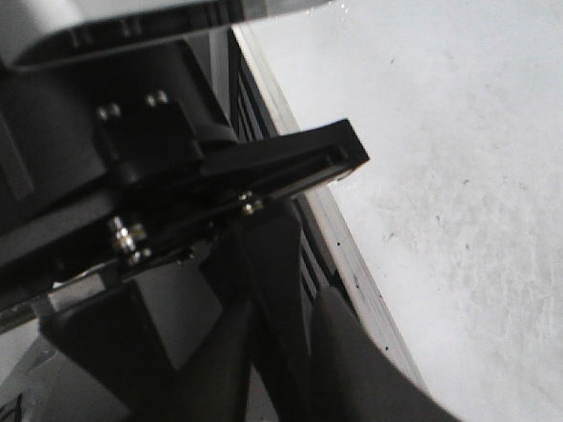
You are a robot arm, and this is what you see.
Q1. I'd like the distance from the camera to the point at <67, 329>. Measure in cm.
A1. 10.9 cm

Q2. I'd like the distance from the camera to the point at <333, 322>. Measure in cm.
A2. 9.7 cm

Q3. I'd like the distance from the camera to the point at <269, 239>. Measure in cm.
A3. 13.2 cm

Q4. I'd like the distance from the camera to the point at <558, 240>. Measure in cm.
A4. 24.2 cm

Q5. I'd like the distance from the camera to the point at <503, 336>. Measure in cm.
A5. 25.0 cm

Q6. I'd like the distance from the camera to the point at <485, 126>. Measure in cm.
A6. 28.5 cm

